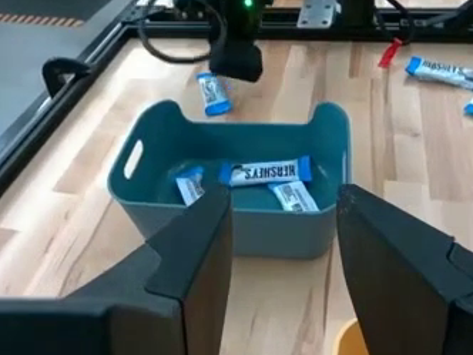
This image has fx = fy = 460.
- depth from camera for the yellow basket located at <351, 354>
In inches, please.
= 10.8
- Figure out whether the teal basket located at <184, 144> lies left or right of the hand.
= left
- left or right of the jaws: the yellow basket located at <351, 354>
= right
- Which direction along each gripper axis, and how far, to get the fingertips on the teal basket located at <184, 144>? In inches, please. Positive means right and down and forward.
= (-2.9, 5.3, 14.1)
